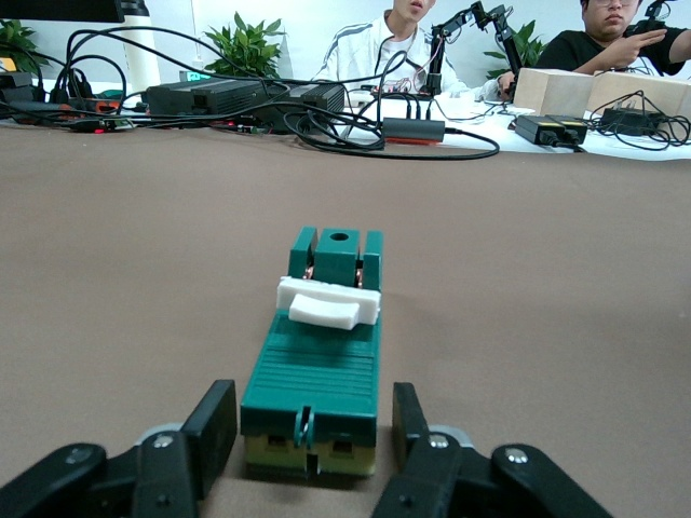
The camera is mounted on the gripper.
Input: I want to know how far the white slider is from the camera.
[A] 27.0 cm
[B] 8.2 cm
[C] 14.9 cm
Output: [C]
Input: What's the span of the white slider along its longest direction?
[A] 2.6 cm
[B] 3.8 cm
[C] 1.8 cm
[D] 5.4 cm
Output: [B]
